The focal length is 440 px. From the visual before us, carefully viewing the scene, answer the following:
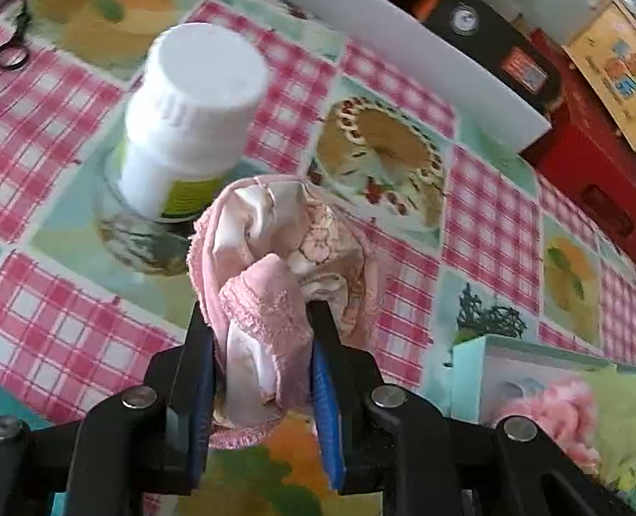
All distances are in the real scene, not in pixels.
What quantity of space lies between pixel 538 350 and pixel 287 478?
0.674 feet

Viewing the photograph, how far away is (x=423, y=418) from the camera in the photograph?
0.08 metres

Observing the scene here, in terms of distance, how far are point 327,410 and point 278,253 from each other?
0.04m

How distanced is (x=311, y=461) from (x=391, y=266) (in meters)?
0.14

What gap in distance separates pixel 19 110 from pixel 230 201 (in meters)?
0.19

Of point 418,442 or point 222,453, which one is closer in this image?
point 418,442

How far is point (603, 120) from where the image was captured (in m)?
0.55

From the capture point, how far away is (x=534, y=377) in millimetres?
319

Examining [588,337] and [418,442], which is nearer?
[418,442]

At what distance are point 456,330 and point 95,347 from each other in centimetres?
23.1

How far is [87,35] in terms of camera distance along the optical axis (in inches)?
9.55

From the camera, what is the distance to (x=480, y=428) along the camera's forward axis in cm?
8.1

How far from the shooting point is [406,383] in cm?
26.5

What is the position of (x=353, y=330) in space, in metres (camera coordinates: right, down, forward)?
(0.011, 0.022, 0.131)

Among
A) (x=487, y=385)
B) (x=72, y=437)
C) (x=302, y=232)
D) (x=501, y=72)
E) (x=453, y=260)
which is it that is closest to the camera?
(x=72, y=437)

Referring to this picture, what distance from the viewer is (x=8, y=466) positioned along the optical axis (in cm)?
5.4

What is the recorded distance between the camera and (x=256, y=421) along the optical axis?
0.11m

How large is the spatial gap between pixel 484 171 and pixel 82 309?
345mm

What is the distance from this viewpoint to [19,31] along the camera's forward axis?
0.21m

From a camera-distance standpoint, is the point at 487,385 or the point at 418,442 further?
the point at 487,385

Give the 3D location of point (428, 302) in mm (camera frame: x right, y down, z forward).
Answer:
(77, 32, 298)

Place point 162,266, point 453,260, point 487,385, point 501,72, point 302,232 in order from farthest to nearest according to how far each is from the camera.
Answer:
point 501,72, point 453,260, point 487,385, point 162,266, point 302,232

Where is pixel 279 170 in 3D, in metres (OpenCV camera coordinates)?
(-0.024, -0.056, 0.279)
